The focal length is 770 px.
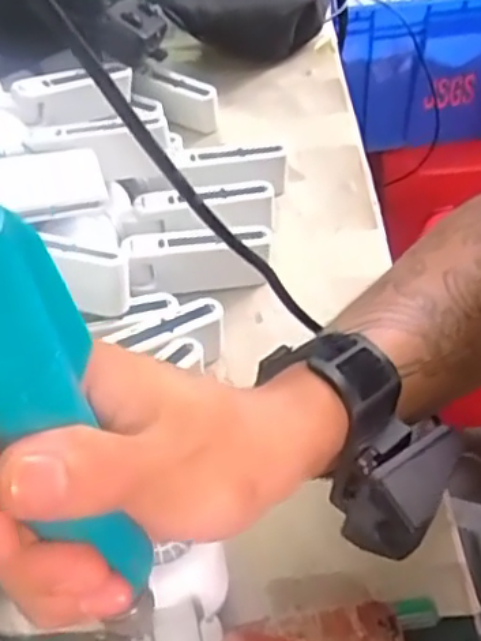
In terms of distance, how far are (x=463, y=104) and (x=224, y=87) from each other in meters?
0.484

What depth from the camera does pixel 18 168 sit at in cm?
49.2

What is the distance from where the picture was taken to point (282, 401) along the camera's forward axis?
29.1cm

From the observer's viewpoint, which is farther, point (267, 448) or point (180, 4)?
point (180, 4)

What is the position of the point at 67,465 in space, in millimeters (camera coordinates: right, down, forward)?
(-45, 38, 200)

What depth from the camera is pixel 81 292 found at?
1.543 ft

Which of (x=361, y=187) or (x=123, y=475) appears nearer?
(x=123, y=475)

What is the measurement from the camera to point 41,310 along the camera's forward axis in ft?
0.646

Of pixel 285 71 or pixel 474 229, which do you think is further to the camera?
pixel 285 71

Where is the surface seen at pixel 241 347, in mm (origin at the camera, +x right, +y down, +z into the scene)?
(1, 17, 509)

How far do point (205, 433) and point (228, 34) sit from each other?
584 mm

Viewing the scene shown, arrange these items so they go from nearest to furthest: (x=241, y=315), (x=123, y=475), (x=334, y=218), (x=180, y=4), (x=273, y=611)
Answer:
1. (x=123, y=475)
2. (x=273, y=611)
3. (x=241, y=315)
4. (x=334, y=218)
5. (x=180, y=4)

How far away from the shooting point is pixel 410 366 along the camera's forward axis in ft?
1.104

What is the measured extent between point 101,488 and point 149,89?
531mm

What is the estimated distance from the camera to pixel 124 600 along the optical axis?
0.247m

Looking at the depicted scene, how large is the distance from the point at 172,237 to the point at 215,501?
303 mm

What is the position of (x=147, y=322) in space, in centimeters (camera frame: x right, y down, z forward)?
(-5.7, 0.1, 47.4)

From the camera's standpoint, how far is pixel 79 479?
202 millimetres

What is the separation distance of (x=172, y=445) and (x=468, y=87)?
0.979 meters

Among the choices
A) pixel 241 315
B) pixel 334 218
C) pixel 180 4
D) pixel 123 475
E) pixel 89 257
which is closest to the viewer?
pixel 123 475

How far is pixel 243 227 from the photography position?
1.740 ft

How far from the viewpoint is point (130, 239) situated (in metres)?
0.524

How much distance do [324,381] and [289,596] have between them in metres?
0.141
